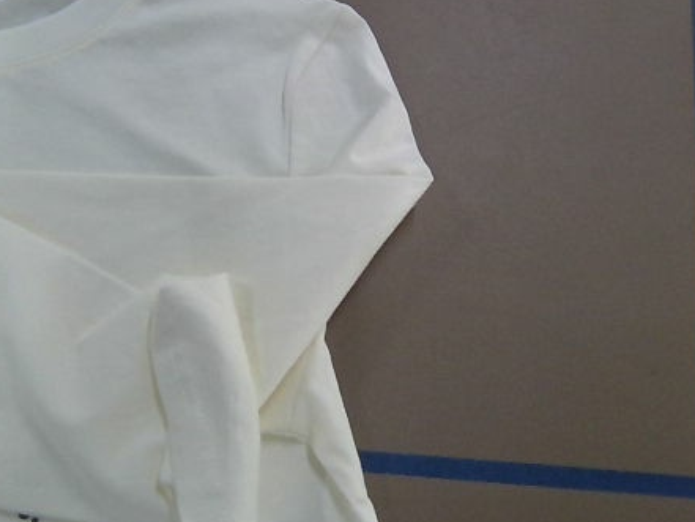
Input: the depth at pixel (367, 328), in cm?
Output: approximately 36.6 centimeters
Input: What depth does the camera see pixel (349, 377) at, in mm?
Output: approximately 361 millimeters
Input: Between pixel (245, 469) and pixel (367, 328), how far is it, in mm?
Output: approximately 89 millimeters
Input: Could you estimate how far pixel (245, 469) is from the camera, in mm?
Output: approximately 328 millimeters
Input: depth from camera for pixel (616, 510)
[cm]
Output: approximately 35.4 centimeters
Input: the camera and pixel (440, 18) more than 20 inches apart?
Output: nope
